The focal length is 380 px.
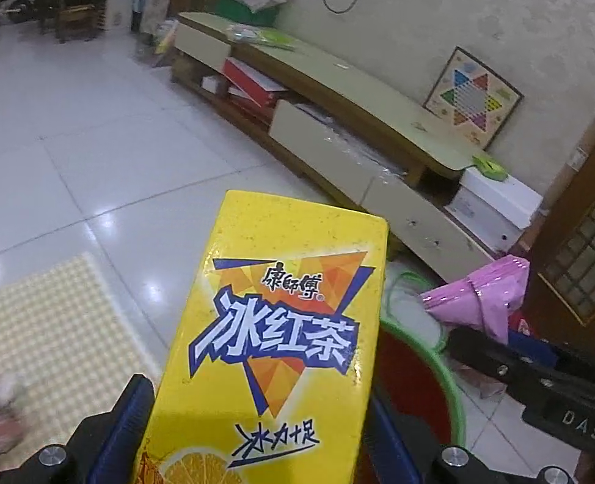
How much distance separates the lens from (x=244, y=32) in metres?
1.404

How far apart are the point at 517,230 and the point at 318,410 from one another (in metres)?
1.095

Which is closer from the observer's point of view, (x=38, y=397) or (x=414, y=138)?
(x=38, y=397)

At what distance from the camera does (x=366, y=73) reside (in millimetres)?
1474

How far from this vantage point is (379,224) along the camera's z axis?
12.0 cm

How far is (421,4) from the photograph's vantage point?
1.208 metres

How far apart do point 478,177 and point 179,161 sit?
1.032 m

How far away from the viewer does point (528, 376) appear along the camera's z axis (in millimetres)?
145

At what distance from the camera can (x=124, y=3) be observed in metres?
2.341

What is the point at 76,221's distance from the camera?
986mm

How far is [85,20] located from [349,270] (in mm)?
3224

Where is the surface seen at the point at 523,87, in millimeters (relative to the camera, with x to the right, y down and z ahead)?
(805, -564, 1072)

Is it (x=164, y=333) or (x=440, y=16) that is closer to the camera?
(x=164, y=333)

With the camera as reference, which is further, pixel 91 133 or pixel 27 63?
pixel 27 63

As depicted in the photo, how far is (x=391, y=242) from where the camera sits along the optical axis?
47.88 inches

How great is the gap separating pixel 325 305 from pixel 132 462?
0.067m

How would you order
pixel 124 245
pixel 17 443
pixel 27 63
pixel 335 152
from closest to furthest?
pixel 17 443 → pixel 124 245 → pixel 335 152 → pixel 27 63

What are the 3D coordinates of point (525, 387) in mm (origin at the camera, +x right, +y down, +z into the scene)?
(112, 64, 146)

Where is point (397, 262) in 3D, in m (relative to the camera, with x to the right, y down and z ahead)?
(0.343, 0.063, 1.256)

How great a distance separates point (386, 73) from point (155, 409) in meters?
1.606

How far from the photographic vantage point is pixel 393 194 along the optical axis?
1.171 metres

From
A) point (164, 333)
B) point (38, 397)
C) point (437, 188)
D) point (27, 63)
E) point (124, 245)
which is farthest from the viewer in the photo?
point (27, 63)

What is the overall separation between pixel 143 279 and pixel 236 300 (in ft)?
2.957
